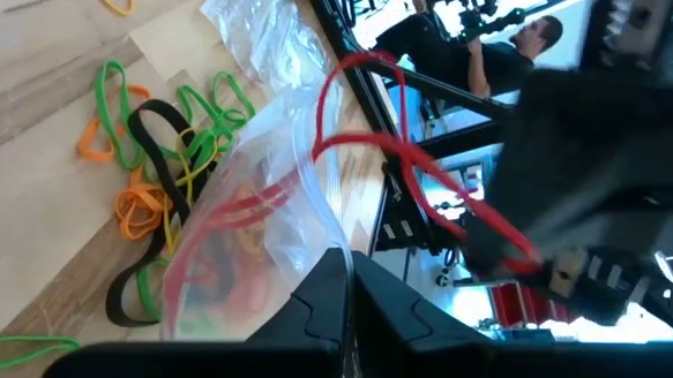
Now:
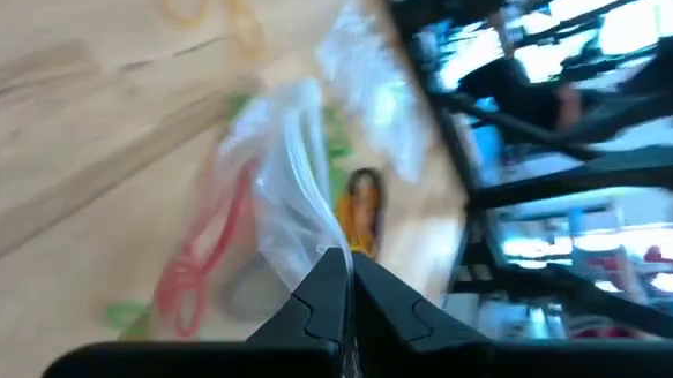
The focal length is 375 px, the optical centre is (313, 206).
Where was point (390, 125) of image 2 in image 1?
[300, 86]
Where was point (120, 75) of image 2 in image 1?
out of view
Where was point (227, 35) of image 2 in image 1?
out of view
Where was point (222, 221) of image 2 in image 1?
[100, 215]
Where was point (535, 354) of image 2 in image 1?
on the gripper
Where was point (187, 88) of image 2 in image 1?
[30, 55]
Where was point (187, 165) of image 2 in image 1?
[42, 152]
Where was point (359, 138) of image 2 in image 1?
[265, 104]
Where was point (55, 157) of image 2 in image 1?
out of view
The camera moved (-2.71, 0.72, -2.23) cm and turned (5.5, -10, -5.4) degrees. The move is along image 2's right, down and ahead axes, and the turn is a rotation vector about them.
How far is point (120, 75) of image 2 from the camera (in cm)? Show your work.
In image 1: out of view, so can't triangulate
Depth ≈ 24.5 cm
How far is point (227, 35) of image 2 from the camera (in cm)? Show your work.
In image 1: out of view, so can't triangulate
Depth ≈ 32.6 cm
